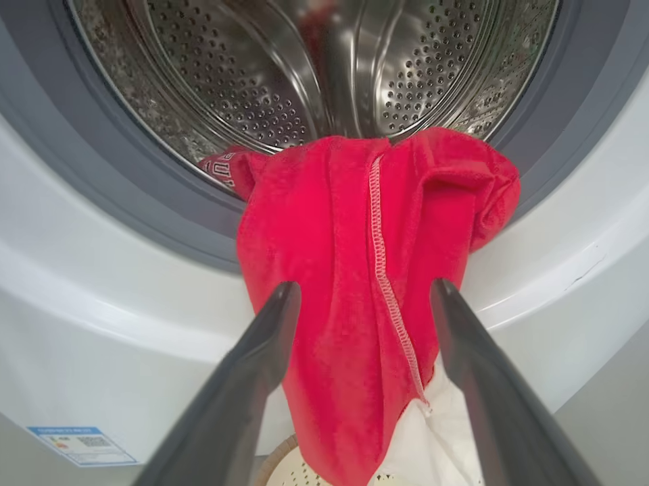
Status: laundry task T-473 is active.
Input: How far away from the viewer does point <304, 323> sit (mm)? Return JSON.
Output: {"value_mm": 203}
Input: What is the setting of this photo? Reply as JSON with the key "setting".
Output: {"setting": "the open front of a washing machine"}
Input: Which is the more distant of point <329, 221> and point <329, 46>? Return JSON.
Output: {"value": "point <329, 46>"}
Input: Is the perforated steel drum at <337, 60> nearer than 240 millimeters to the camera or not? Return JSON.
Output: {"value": false}
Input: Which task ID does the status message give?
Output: The active task is T-473.
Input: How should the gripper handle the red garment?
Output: Pinch a thick fold of the cloth firmly and move it slowly so it doesn't snag on the rim.
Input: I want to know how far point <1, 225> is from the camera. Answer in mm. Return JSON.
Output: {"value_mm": 209}
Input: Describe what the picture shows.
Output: A two-fingered gripper is positioned over a red garment draped over the rim of an open washing machine, with white cloth and a perforated basket below.
